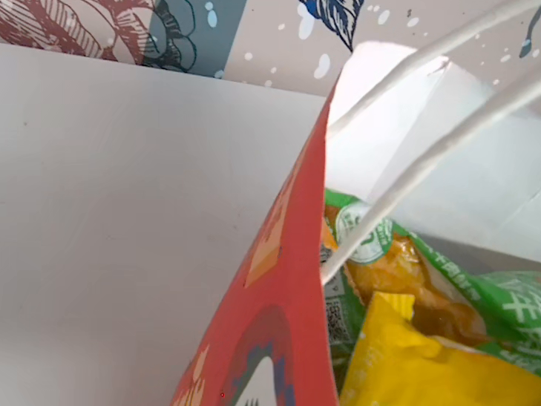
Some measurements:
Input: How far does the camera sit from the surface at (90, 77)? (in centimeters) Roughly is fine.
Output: 46 cm
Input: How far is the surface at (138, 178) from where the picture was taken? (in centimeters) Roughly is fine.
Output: 43 cm
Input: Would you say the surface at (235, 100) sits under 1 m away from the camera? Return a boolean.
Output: true
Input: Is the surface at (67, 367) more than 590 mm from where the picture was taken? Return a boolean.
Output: false
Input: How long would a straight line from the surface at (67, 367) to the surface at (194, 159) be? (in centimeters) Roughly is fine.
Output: 21 cm
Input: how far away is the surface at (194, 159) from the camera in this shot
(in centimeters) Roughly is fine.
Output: 47 cm
